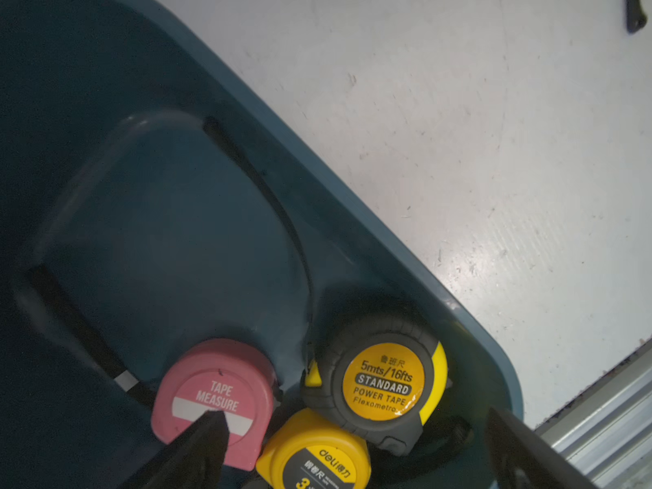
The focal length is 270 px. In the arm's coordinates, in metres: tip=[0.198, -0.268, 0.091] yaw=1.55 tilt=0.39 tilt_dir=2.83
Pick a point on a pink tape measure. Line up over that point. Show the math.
Pink tape measure: at (223, 377)
Spot straight below the gripper: (328, 364)
Error right in the image: about -0.052 m
Error up in the image: about -0.011 m
Image right, in the arm's axes = (cos(yaw), sin(yaw)) = (cos(1.55), sin(1.55)) = (0.021, 1.000)
Image up, in the arm's axes = (-sin(yaw), cos(yaw)) = (-1.000, 0.021)
Move = error right * image right + error up * image up = -0.052 * (0.021, 1.000) + (-0.011) * (-1.000, 0.021) = (0.010, -0.052) m
Target = tip + move = (0.198, -0.268) + (0.010, -0.052) = (0.208, -0.320) m
Length of the move = sqrt(0.010^2 + (-0.052)^2) = 0.053 m
Lined up before moving (within 0.02 m)? 0.053 >= 0.02, so no
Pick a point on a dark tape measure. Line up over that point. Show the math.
Dark tape measure: at (375, 381)
Spot straight below the gripper: (328, 364)
Error right in the image: about 0.022 m
Error up in the image: about -0.008 m
Image right, in the arm's axes = (cos(yaw), sin(yaw)) = (cos(1.55), sin(1.55)) = (0.021, 1.000)
Image up, in the arm's axes = (-sin(yaw), cos(yaw)) = (-1.000, 0.021)
Move = error right * image right + error up * image up = 0.022 * (0.021, 1.000) + (-0.008) * (-1.000, 0.021) = (0.008, 0.022) m
Target = tip + move = (0.198, -0.268) + (0.008, 0.022) = (0.206, -0.246) m
Length of the move = sqrt(0.008^2 + 0.022^2) = 0.023 m
Lined up before moving (within 0.02 m)? 0.023 >= 0.02, so no
